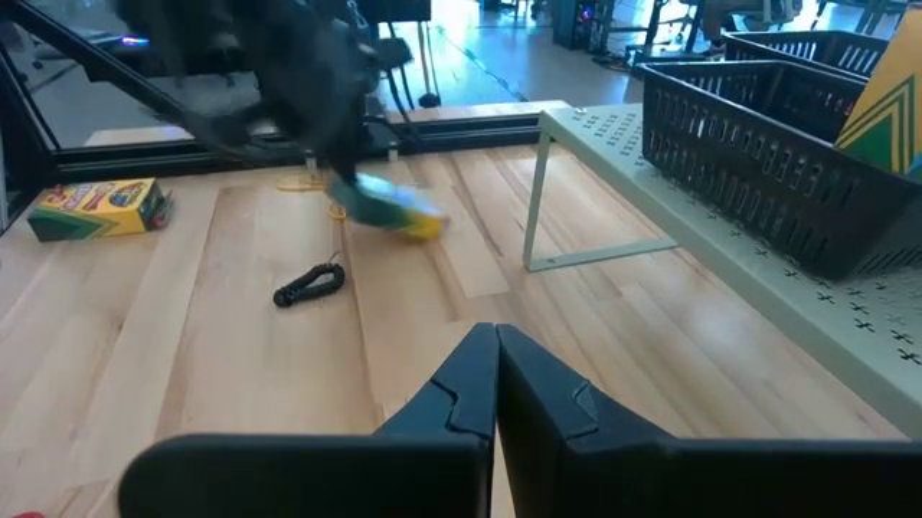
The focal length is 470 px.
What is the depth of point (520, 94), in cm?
320.3
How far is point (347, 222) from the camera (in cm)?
51.0
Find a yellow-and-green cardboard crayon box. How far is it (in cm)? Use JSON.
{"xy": [882, 131], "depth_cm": 16.8}
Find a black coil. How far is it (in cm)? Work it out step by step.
Position in the image: (298, 292)
Edge pixels: (273, 296), (343, 273)
Apparent size = √((343 − 273)² + (296 − 273)²) = 74 px
Real size ≈ 6.1 cm
Distance from the camera = focal length × real size ÷ apparent size = 470 × 6.1 ÷ 74 = 38.7 cm
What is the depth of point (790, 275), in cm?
19.6
